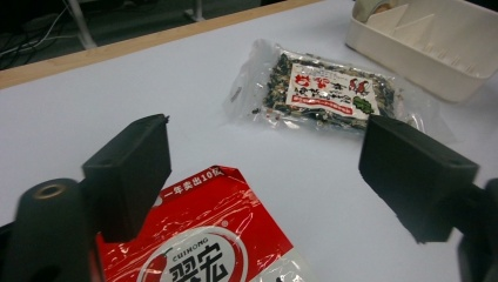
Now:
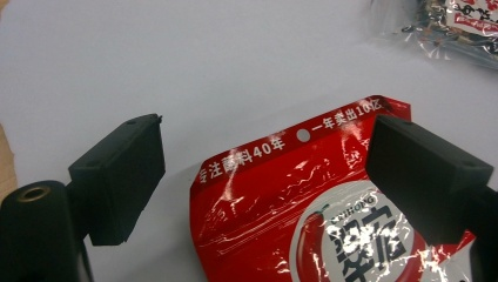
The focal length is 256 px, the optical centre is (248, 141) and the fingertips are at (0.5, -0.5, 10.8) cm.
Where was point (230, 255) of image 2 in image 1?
out of view
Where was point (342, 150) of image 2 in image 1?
[187, 208]
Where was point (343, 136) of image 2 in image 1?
[189, 198]
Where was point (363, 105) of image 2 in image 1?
[207, 173]
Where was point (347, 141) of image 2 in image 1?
[192, 201]
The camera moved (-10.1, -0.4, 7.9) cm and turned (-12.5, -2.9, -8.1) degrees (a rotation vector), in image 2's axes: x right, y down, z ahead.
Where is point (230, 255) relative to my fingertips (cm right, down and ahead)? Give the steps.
Match in image 1: out of view, so can't triangulate
Depth by eye ≈ 11.5 cm
Right of the camera = (x - centre x) · depth / focal length = (230 - 248) · 11.5 / 256 = -0.8 cm
Down from the camera = (y - centre y) · depth / focal length = (255 - 141) · 11.5 / 256 = 5.1 cm
Offset = (right, down, depth) - fingertips = (-0.8, 5.1, 11.5) - (0.5, -0.5, 10.8) = (-1.3, 5.6, 0.7) cm
Is that point where the fingertips would close? no
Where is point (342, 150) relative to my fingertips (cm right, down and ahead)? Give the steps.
Match in image 1: (187, 208)
Lens distortion: small
Without the rotation = (187, 208) rotated by (12.5, 2.9, 8.1) degrees = (197, 143)
Shift in x = 197 - 342 = -145 px
Pixels from centre = 197 - 248 = -51 px
Depth = (focal length · move right - pixels from centre · move ahead) / shift = (256 · (-10.1) - (-51) · 7.9) / (-145) = (-2585.6 - (-402.9)) / (-145) = -2182.7 / (-145) = 15.1 cm
Right of the camera = (x - centre x) · depth / focal length = (342 - 248) · 15.1 / 256 = 5.5 cm
Down from the camera = (y - centre y) · depth / focal length = (150 - 141) · 15.1 / 256 = 0.5 cm
Offset = (right, down, depth) - fingertips = (5.5, 0.5, 15.1) - (0.5, -0.5, 10.8) = (5.0, 1.0, 4.3) cm
Is that point where the fingertips would close? no
